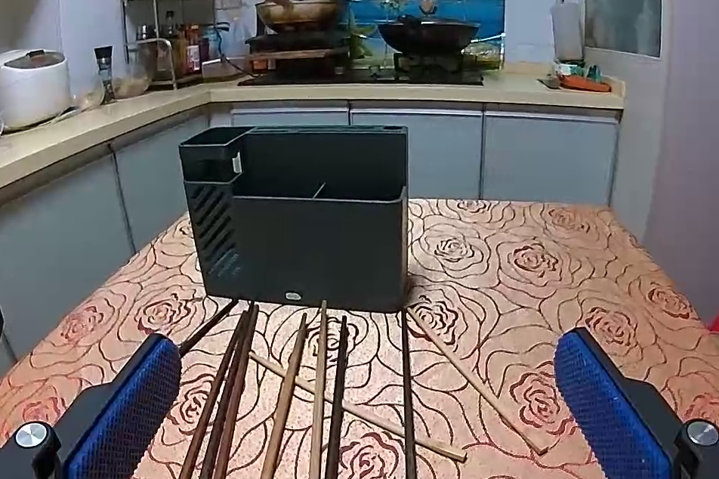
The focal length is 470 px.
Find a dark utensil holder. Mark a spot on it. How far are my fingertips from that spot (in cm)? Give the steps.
Where the fingertips would meet: at (371, 337), depth ~ 12.9 cm
Dark utensil holder: at (297, 215), depth ~ 41.1 cm
Ahead = object depth - fingertip depth = 41.1 - 12.9 = 28.2 cm
Right of the fingertips ~ -6.3 cm
Down from the fingertips ~ -3.1 cm
Straight-line distance = sqrt(ahead**2 + right**2 + down**2) = sqrt(28.2**2 + (-6.3)**2 + (-3.1)**2) = 29.1 cm
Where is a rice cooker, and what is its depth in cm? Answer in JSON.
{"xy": [21, 86], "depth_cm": 91.8}
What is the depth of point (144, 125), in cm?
104.6
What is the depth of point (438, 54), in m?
1.403
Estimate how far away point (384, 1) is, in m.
1.641
